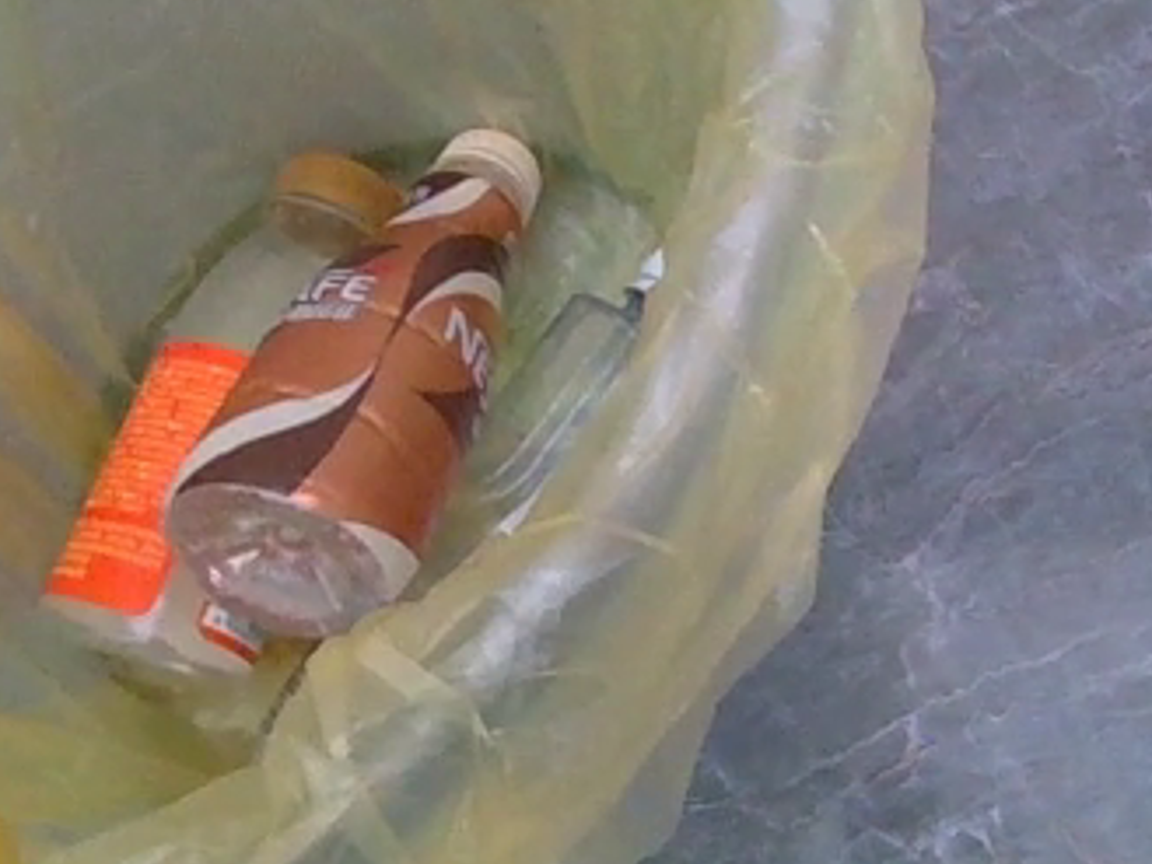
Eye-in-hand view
**After a quarter turn clockwise of the image, which of the cap near 484,152 or the bottle near 313,484 lies closer to the right edge?**
the cap

**Looking from the bottom of the picture upward, is the cap near 484,152 seen later than the bottle near 313,484?**
yes

